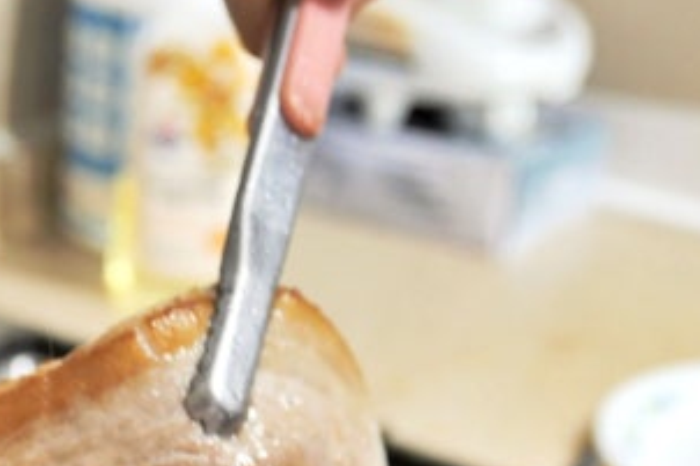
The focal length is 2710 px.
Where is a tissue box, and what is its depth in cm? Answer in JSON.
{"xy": [462, 177], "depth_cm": 98.8}
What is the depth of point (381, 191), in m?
1.013
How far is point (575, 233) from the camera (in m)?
1.051
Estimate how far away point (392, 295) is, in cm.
95.7
